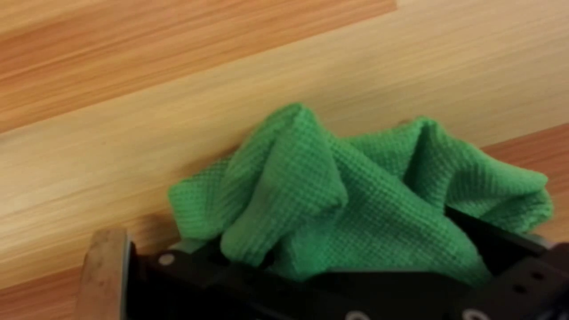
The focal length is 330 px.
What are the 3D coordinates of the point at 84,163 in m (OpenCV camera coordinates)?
(-0.081, 0.001, 0.132)

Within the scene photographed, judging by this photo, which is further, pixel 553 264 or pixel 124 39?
pixel 124 39

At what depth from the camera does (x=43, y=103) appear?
124 mm

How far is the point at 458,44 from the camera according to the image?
0.123 meters

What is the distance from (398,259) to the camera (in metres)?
0.108

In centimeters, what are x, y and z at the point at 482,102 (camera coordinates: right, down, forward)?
(7.9, -2.3, 13.0)

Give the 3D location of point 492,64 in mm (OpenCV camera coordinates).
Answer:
(80, -37, 126)

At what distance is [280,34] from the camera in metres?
0.120

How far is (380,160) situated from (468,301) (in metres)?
0.052

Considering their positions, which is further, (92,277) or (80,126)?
(80,126)

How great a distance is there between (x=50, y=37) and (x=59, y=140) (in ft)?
0.126

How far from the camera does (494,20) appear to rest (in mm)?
122

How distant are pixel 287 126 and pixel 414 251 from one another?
58 millimetres

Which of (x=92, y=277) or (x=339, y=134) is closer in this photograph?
(x=92, y=277)

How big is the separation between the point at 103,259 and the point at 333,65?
101 millimetres

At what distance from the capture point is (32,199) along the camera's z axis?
13.6cm

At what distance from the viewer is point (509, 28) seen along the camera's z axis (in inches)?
4.82

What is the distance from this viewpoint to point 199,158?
0.434ft

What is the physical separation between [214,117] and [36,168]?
0.076m

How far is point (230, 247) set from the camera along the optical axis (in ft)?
0.337

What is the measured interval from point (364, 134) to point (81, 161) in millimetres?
112
